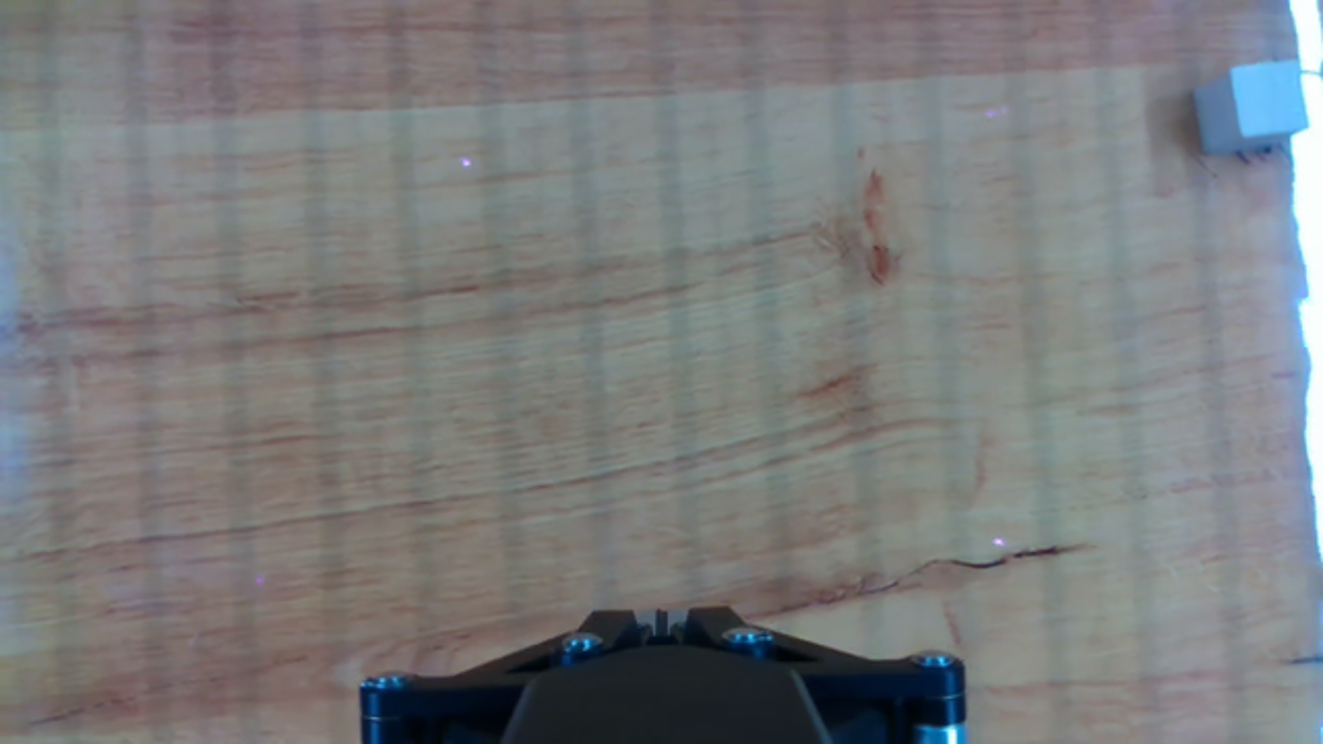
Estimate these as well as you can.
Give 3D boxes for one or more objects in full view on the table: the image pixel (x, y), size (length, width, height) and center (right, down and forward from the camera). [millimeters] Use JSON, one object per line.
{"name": "white cube", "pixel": [1255, 106], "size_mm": [35, 35, 31], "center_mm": [256, -113, 410]}

